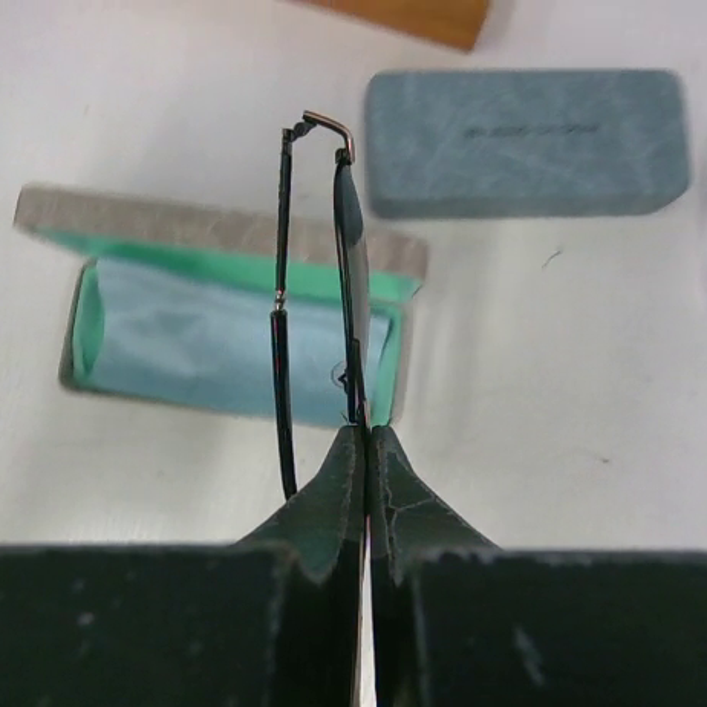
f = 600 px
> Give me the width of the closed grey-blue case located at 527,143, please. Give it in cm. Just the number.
7.0
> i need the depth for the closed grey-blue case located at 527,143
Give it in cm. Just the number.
28.9
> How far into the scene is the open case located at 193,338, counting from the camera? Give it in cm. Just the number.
29.5
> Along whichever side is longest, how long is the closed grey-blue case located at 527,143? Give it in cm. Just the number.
16.2
